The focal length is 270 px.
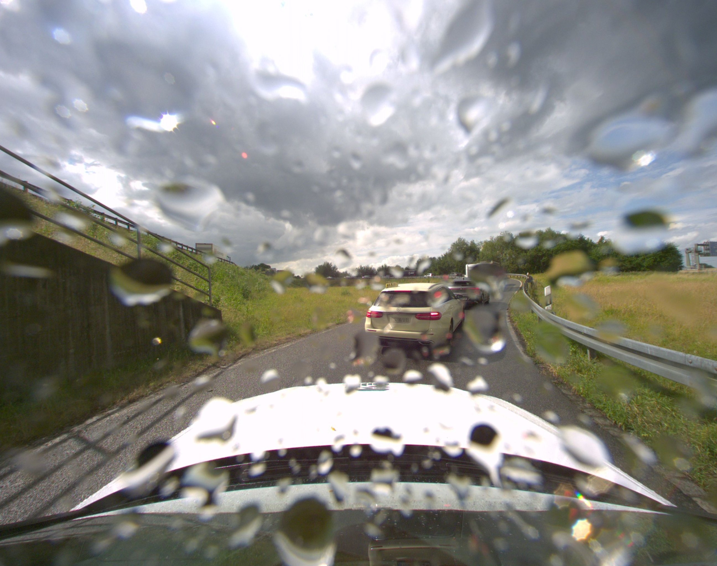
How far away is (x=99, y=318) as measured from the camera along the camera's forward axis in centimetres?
526

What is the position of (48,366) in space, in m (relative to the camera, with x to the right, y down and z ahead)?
(-5.22, 1.40, 4.45)

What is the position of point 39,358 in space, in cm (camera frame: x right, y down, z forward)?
(-531, 125, 440)

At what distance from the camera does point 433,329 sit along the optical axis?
208 inches

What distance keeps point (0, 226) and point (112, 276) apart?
1626 mm

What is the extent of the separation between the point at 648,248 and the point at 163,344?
79512 millimetres

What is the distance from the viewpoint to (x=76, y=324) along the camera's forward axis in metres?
4.89

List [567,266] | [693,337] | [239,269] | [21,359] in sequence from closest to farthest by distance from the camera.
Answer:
[21,359], [693,337], [239,269], [567,266]

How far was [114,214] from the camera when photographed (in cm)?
575

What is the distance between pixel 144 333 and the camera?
6.00 m

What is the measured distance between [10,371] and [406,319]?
21.0 ft

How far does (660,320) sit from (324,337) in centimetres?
1034

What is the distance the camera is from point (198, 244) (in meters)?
42.5

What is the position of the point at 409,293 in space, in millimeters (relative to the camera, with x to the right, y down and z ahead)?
(959, 259, 5618)

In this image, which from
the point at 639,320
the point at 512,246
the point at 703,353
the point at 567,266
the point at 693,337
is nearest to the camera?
the point at 703,353

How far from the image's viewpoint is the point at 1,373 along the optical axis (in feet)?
13.2

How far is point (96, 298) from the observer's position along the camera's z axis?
5.22 m

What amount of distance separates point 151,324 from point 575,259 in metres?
75.7

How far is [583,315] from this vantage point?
975cm

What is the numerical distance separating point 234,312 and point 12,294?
18.6 feet

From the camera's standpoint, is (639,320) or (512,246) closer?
(639,320)

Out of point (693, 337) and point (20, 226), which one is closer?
point (20, 226)

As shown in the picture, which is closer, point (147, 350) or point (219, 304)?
point (147, 350)
